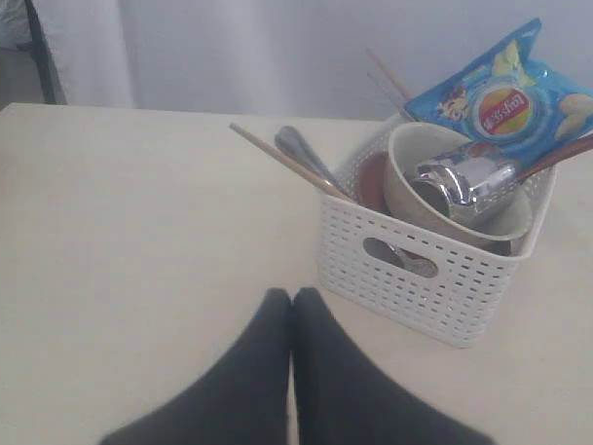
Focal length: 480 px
Q1. How far back from the cream bowl at (414, 201) is the reddish-brown plate at (367, 182) along the optical axis in inches? Roughly is fine. Leave out the unit.
A1. 2

Q2. How far back from the white basket at (443, 285) is the blue chip bag at (506, 100) along the optical axis in inches? Roughly is fine. Leave out the unit.
A2. 3

Q3. How far back from point (273, 345) is the steel cup at (467, 182) along the optical axis in inches? Roughly is fine. Leave out the unit.
A3. 11

Q4. How far back from point (532, 389) is point (135, 193) along the optical axis in inches? Roughly is fine. Leave out the unit.
A4. 6

Q5. From where this photo was taken, how far away is point (338, 292) in inches? Roughly is fine. Leave out the unit.
A5. 16

